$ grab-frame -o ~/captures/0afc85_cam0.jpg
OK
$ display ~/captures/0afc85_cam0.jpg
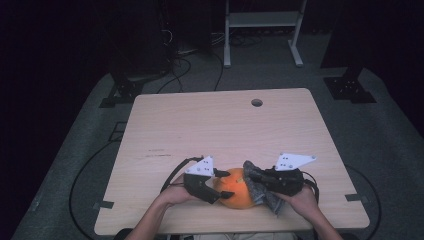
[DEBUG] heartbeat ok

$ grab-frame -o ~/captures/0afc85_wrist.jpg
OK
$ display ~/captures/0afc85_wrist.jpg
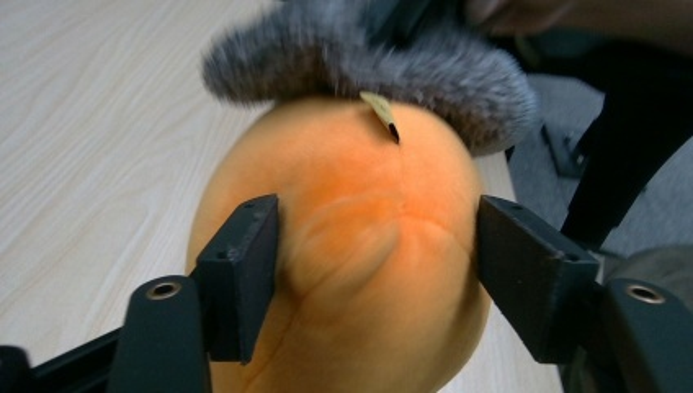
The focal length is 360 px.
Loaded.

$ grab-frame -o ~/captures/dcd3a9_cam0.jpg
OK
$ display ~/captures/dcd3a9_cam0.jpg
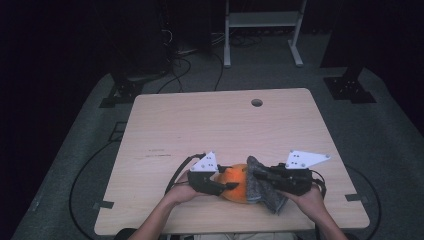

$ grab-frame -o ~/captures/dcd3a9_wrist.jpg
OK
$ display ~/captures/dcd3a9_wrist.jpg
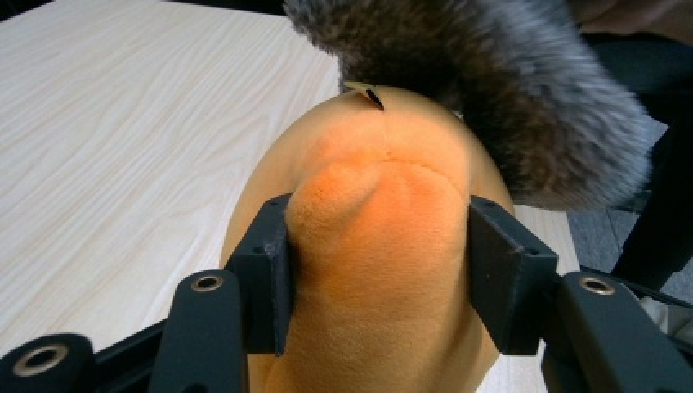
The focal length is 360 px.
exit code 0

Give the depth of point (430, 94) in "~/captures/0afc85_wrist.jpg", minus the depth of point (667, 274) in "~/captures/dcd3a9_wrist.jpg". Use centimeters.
-32.4 cm.

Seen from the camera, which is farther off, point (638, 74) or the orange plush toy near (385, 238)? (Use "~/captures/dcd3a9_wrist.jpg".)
Point (638, 74).

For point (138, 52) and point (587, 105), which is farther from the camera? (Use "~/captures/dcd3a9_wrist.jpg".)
Point (138, 52).

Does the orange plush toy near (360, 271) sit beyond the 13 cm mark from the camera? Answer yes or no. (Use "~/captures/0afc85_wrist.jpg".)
No.

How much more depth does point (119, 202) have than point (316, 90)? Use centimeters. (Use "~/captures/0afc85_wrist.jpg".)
Around 9.3 cm.

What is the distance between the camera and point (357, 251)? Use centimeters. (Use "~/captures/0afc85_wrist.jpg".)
Around 7.7 cm.

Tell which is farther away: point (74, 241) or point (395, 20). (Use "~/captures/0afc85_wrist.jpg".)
Point (74, 241).

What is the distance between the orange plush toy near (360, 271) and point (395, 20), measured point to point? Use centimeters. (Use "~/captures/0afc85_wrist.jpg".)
Around 9.2 cm.

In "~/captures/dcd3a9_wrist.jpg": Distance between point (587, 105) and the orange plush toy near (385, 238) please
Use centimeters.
Around 7.9 cm.

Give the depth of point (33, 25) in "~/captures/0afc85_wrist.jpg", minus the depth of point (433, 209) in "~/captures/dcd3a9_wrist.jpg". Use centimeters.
26.7 cm.

